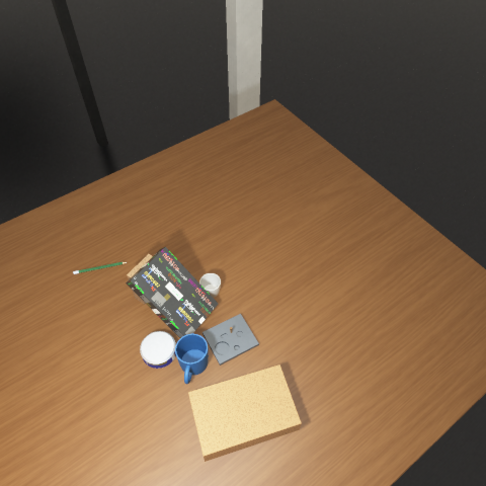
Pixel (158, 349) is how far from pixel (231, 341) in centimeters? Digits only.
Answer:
17.7
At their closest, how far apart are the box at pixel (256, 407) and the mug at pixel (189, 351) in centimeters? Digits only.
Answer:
2.3
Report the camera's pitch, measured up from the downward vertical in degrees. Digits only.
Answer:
37
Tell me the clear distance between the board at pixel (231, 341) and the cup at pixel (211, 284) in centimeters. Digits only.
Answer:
7.7
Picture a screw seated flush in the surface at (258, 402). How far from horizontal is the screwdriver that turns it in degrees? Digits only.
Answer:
90
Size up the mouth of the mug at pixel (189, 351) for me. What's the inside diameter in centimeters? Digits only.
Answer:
6.9
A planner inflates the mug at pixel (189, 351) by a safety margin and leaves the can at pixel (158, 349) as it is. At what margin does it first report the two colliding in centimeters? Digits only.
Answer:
1.2
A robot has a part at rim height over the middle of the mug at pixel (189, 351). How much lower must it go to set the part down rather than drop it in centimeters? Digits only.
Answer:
7.5
